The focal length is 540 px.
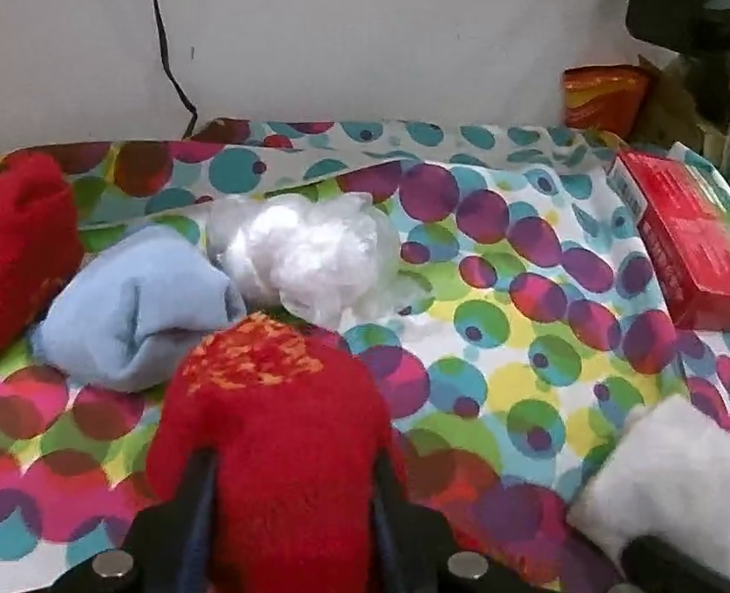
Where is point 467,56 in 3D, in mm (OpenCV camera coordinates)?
(64, -141, 291)

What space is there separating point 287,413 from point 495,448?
94 millimetres

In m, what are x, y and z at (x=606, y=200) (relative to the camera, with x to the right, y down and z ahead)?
(0.136, -0.053, 0.274)

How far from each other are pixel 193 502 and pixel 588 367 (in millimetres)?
174

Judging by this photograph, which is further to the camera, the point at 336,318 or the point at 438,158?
the point at 438,158

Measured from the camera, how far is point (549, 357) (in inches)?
8.18

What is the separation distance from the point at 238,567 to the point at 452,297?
0.509 ft

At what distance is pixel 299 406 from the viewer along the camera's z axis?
113mm

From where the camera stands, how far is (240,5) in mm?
226

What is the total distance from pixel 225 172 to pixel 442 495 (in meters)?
0.167

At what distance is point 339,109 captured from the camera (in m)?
0.289

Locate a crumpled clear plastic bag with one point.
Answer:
(307,250)

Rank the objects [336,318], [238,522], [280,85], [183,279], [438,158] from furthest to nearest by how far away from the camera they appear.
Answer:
[438,158] → [280,85] → [336,318] → [183,279] → [238,522]

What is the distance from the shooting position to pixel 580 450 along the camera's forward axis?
0.180m

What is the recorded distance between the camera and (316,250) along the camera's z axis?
0.572ft

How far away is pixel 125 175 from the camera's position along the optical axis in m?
0.226

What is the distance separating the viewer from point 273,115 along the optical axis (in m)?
0.279

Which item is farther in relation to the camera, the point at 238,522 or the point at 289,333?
the point at 289,333
